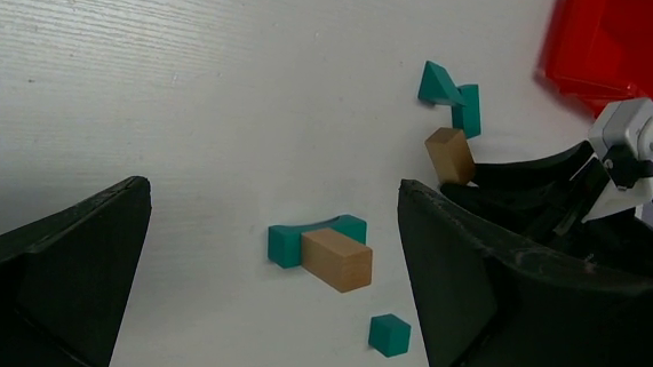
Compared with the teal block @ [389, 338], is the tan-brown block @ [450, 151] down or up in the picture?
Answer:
Up
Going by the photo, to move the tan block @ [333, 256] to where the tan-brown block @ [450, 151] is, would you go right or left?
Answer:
Right
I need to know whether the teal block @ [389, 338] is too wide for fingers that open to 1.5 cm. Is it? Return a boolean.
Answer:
True
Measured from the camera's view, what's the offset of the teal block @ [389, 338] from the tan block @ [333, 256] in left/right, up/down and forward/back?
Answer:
5.8 cm to the right / 9.6 cm down / 9.4 cm forward
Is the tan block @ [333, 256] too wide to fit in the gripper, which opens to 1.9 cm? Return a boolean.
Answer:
True
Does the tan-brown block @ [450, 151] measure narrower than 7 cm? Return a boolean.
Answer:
True
